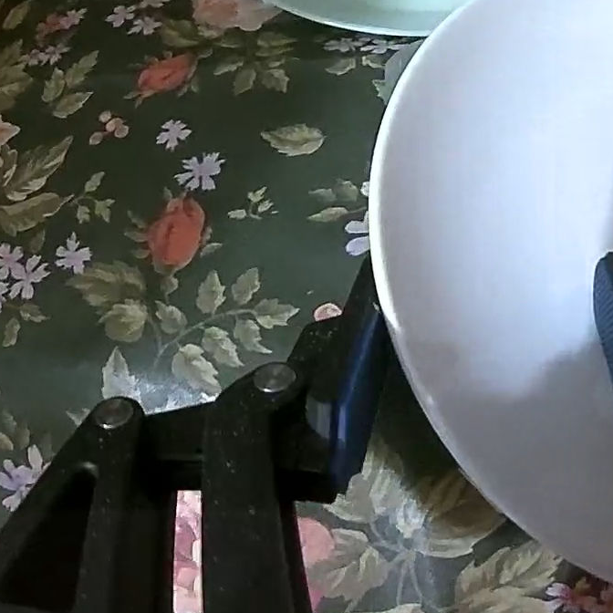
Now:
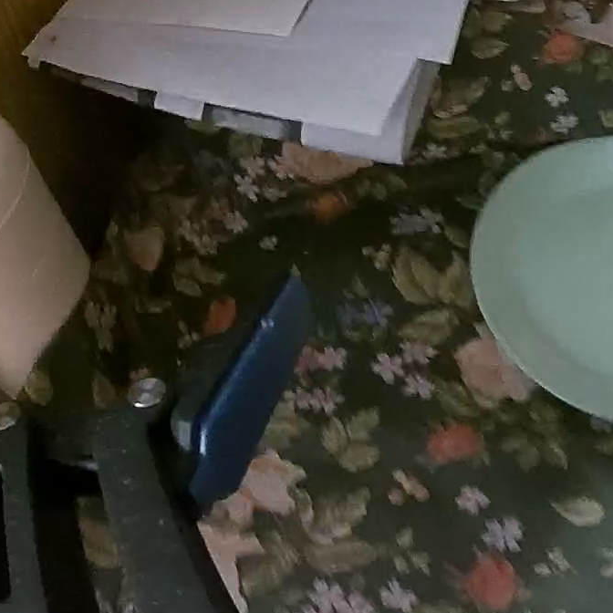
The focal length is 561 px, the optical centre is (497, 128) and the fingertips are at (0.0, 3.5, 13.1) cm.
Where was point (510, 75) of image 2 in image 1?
out of view
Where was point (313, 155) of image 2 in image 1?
out of view
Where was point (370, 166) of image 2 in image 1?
out of view
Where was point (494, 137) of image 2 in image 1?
out of view
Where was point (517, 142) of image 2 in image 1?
out of view
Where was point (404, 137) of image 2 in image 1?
out of view
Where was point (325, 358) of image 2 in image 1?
[66, 19]
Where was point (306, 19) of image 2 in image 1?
out of view
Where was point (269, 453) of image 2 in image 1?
out of view
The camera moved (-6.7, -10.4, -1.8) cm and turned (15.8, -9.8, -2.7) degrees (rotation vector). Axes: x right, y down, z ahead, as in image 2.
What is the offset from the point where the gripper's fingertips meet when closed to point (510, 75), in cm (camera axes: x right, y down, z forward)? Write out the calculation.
In image 1: out of view, so can't triangulate
Estimated depth ≈ 28.1 cm
Right of the camera = (x − centre x) × depth / focal length = (510 − 497) × 28.1 / 561 = 0.7 cm
Down from the camera = (y − centre y) × depth / focal length = (75 − 128) × 28.1 / 561 = -2.7 cm
Offset = (right, down, depth) − fingertips = (0.7, -2.7, 28.1) − (0.0, 3.5, 13.1) = (0.7, -6.2, 15.0) cm
Between the fingers? no
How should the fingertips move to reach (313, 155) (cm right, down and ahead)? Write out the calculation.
In image 1: out of view, so can't triangulate
Estimated depth ≈ 27.5 cm
Right of the camera ≈ -9.4 cm
Down from the camera ≈ 1.4 cm
Offset = (right, down, depth) − fingertips = (-9.4, 1.4, 27.5) − (0.0, 3.5, 13.1) = (-9.4, -2.1, 14.4) cm
Between the fingers? no
